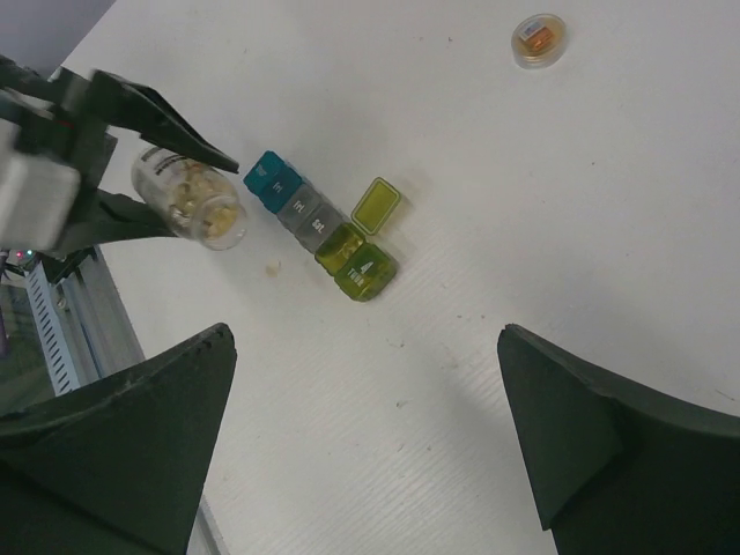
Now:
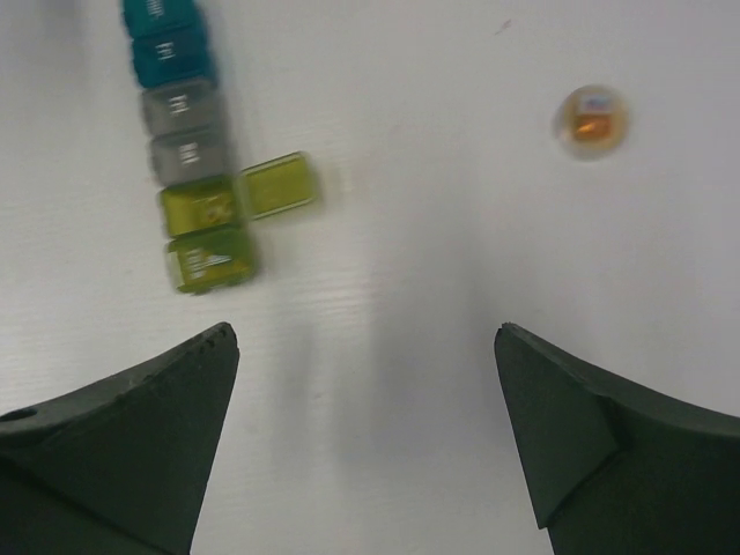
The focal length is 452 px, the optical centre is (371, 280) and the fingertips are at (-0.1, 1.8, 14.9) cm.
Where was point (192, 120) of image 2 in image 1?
[309, 209]
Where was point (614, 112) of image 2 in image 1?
[546, 24]
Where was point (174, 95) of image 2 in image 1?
[293, 204]
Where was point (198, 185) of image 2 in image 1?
[333, 239]
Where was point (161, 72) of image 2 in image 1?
[281, 198]
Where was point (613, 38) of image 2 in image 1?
out of view
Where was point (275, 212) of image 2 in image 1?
[381, 223]
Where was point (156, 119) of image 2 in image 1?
[291, 223]
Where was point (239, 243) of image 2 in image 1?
[373, 250]
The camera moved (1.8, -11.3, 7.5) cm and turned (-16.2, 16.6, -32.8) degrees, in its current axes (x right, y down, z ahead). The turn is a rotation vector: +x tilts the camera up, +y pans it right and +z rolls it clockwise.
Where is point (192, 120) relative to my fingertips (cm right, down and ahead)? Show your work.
In image 1: (309, 209)
Lens distortion: small
Without the rotation = (309, 209) rotated by (16.2, -16.6, 32.8) degrees = (259, -5)
Parallax in y = -5 - 120 = -125 px
Pixels from centre = -5 - 280 = -285 px
Depth = (focal length · move down - pixels from centre · move ahead) / parallax = (452 · (-11.3) - (-285) · 7.5) / (-125) = (-5107.6 - (-2137.5)) / (-125) = -2970.1 / (-125) = 23.8 cm
Right of the camera = (x - centre x) · depth / focal length = (192 - 371) · 23.8 / 452 = -9.4 cm
Down from the camera = (y - centre y) · depth / focal length = (120 - 280) · 23.8 / 452 = -8.4 cm
Offset = (right, down, depth) - fingertips = (-9.4, -8.4, 23.8) - (-0.1, 1.8, 14.9) = (-9.3, -10.2, 8.9) cm
Between the fingers? no
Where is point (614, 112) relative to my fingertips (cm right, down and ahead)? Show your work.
In image 1: (546, 24)
Lens distortion: small
Without the rotation = (546, 24) rotated by (16.2, -16.6, 32.8) degrees = (581, -8)
Parallax in y = -8 - 112 = -120 px
Pixels from centre = -8 - 280 = -288 px
Depth = (focal length · move down - pixels from centre · move ahead) / parallax = (452 · (-11.3) - (-288) · 7.5) / (-120) = (-5107.6 - (-2160)) / (-120) = -2947.6 / (-120) = 24.6 cm
Right of the camera ≈ 13.4 cm
Down from the camera ≈ -9.3 cm
Offset = (right, down, depth) - fingertips = (13.4, -9.3, 24.6) - (-0.1, 1.8, 14.9) = (13.5, -11.1, 9.7) cm
Between the fingers? no
